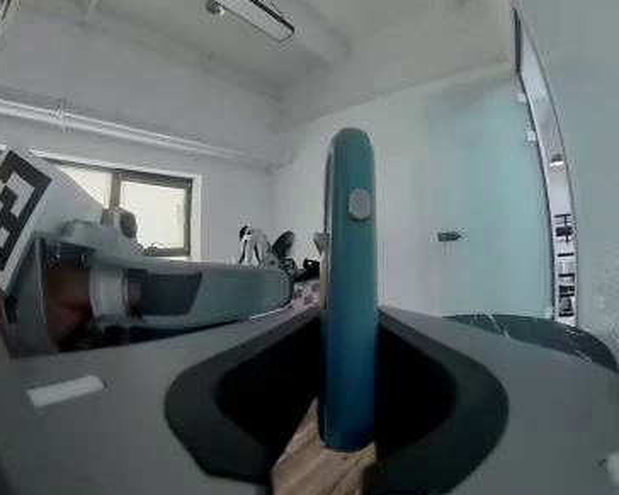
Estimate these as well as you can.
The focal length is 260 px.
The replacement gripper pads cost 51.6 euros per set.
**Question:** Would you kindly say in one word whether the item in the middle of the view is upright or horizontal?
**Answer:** Upright

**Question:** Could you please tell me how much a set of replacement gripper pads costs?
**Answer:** 51.6 euros

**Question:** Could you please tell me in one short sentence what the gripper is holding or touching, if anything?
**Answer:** The gripper is holding a slim blue object with a small grey button-like spot.

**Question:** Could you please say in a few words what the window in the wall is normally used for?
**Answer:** Letting in daylight

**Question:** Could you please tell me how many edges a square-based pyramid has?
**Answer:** Eight edges

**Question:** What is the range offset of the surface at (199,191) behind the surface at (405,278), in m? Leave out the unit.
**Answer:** 0.69

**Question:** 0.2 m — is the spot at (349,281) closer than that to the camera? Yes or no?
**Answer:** Yes

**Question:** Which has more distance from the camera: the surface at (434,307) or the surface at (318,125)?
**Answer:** surface at (318,125)

